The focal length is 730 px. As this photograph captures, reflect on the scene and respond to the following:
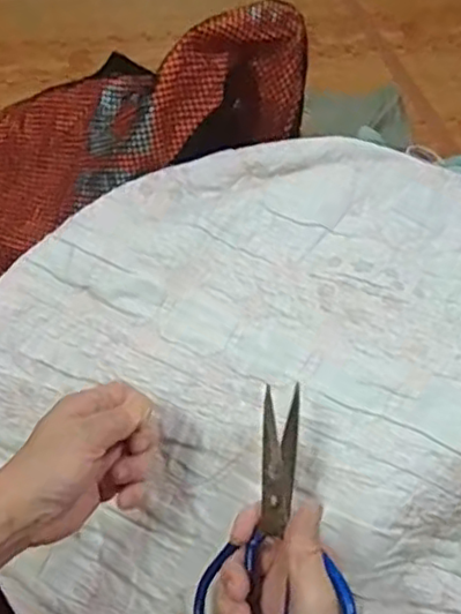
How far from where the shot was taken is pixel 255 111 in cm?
69.9

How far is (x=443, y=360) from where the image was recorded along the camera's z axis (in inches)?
20.82

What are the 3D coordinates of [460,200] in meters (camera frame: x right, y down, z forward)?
(0.201, -0.094, 0.662)

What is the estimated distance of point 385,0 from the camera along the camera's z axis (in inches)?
53.71

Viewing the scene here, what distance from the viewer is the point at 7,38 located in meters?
1.18

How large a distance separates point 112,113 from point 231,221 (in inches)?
7.14

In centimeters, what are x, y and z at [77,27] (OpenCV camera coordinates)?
(-25.8, -47.0, 121.5)

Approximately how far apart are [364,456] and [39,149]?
44.1 centimetres

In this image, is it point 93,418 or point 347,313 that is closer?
point 93,418

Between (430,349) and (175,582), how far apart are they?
253 mm

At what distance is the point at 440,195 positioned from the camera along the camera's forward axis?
65.5 centimetres

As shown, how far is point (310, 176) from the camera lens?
62.6cm

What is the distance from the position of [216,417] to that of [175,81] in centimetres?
29.2

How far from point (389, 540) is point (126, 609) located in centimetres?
20.4

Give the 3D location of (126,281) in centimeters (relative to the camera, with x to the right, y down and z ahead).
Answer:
(-8.6, -2.1, 58.9)

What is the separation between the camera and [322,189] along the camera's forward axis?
61.9 cm

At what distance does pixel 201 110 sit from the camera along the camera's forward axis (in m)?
0.65

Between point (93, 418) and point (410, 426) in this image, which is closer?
point (93, 418)

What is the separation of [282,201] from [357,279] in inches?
3.83

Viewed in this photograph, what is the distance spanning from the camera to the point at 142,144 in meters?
0.64
